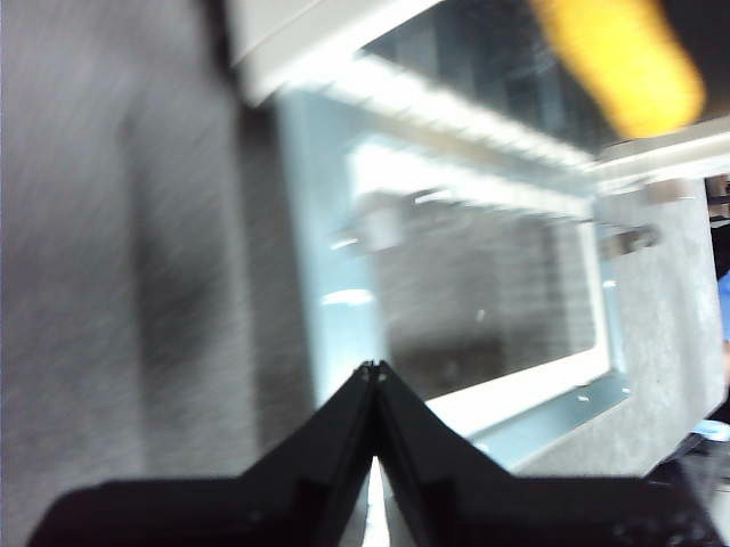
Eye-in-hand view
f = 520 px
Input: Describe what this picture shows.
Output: A blurry, tilted close-up shows a gripper in front of a framed panel on a grey surface, with a rounded, elongated object near the top.
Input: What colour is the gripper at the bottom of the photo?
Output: The gripper is black.
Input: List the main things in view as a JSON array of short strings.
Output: ["black gripper", "pale blue and white frame", "long yellow object", "grey surface"]
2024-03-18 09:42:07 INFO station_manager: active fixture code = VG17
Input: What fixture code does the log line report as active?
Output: VG17
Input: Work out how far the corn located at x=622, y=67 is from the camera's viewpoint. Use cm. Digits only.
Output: 25.9
